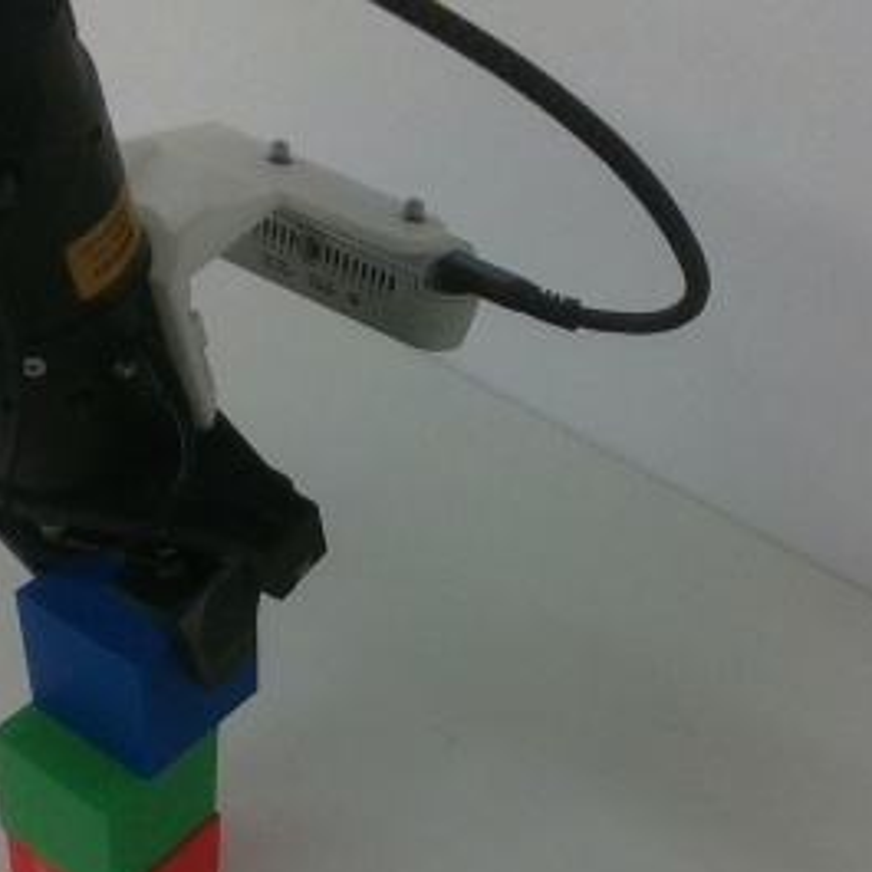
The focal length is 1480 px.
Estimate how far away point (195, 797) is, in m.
0.488
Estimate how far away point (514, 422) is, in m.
0.777
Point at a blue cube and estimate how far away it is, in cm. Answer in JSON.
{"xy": [113, 686], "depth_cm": 43.1}
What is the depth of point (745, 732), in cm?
65.1
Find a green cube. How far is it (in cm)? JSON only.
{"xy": [106, 820], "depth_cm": 44.8}
